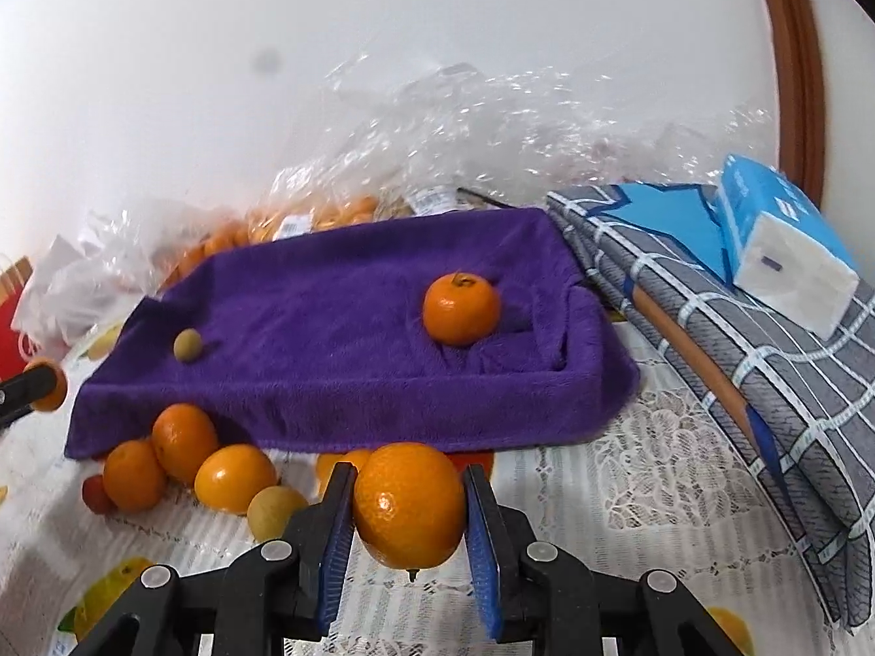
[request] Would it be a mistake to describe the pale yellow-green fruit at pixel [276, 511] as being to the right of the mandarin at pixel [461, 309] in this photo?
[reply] yes
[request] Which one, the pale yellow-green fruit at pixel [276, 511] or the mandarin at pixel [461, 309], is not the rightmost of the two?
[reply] the pale yellow-green fruit
